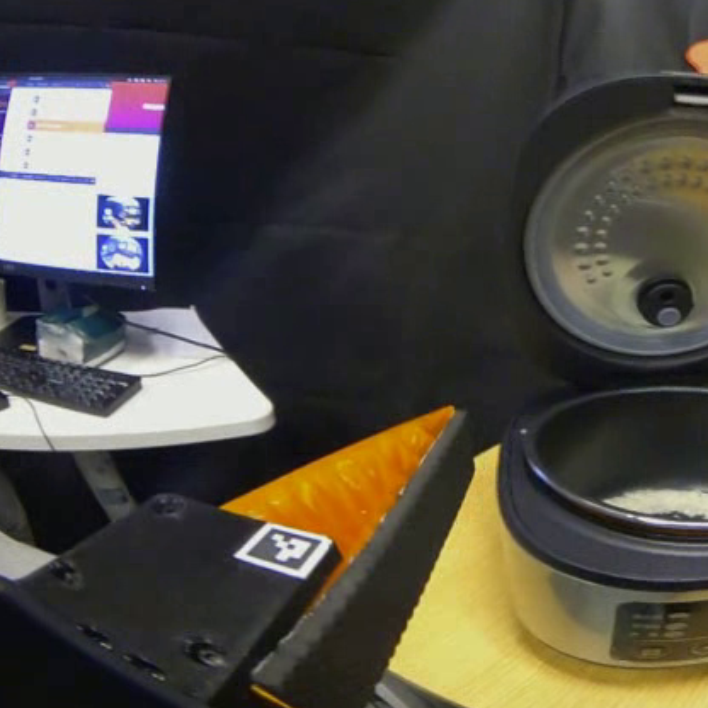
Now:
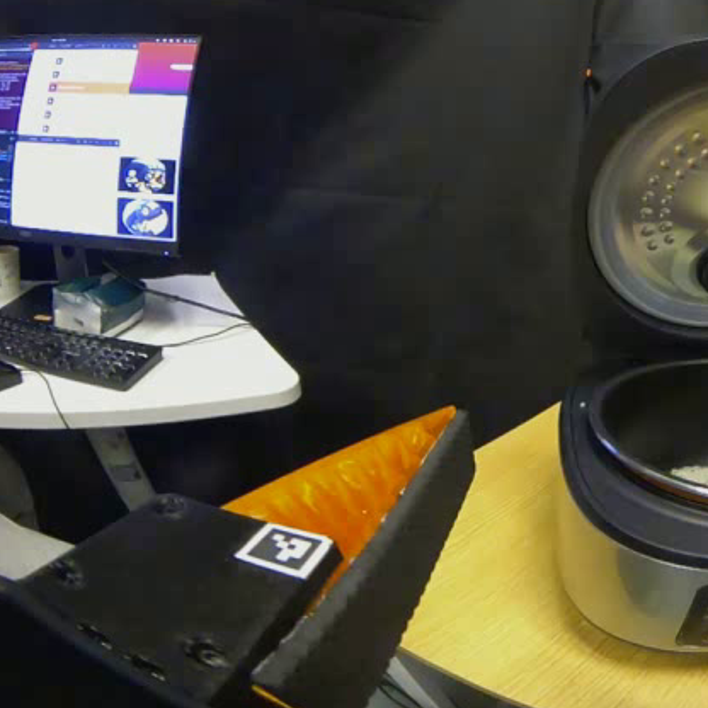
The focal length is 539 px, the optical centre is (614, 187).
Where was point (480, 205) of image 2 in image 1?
[449, 236]
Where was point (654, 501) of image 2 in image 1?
[586, 526]
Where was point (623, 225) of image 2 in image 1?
[562, 259]
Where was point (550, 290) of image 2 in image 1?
[522, 318]
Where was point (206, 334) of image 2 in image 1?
[184, 365]
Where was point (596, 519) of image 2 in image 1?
[526, 545]
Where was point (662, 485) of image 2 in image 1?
[593, 512]
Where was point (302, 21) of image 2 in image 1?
[269, 57]
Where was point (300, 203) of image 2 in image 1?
[272, 236]
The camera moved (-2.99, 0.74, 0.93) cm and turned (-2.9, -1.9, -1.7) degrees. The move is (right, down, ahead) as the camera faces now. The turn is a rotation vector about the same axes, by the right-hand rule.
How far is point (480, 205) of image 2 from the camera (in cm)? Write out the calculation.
Match in image 1: (449, 236)
Lens distortion: too large to triangulate
Depth by eye ≈ 94.4 cm
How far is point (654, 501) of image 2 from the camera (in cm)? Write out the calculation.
Match in image 1: (586, 526)
Lens distortion: too large to triangulate
Depth by eye ≈ 19.7 cm
